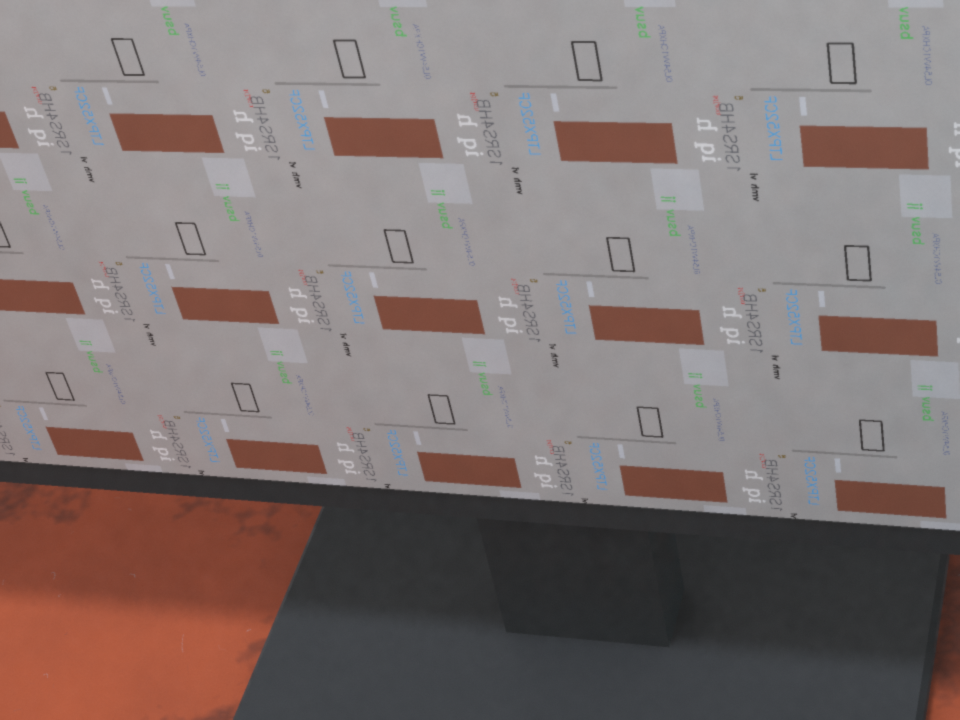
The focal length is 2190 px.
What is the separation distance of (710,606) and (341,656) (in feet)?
0.404

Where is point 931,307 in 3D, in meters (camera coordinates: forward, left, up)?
(0.562, -0.116, 0.013)

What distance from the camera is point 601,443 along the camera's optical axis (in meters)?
0.630

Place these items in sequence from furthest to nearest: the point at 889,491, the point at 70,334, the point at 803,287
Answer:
the point at 70,334 > the point at 889,491 > the point at 803,287

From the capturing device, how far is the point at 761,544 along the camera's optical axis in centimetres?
72.9

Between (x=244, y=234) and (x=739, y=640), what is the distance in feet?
0.704

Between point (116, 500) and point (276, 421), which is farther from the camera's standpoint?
point (116, 500)

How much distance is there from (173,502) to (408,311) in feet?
0.743

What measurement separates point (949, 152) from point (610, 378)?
0.126 m

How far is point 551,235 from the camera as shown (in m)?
0.579

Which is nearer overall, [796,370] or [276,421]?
[796,370]

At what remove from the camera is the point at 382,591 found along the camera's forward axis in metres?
0.743

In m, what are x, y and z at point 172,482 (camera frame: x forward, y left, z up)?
(0.696, 0.098, -0.039)

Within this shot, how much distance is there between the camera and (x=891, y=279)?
1.833 ft

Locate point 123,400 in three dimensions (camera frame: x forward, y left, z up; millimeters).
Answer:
(673, 110, -12)

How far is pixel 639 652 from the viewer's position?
704 millimetres

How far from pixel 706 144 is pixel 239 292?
15.3 centimetres

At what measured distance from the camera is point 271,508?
2.614 feet

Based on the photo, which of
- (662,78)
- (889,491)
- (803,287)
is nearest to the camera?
(662,78)

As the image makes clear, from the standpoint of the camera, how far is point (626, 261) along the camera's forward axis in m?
0.578

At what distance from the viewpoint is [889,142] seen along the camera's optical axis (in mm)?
529

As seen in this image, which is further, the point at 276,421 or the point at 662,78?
the point at 276,421

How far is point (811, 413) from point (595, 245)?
7.8cm
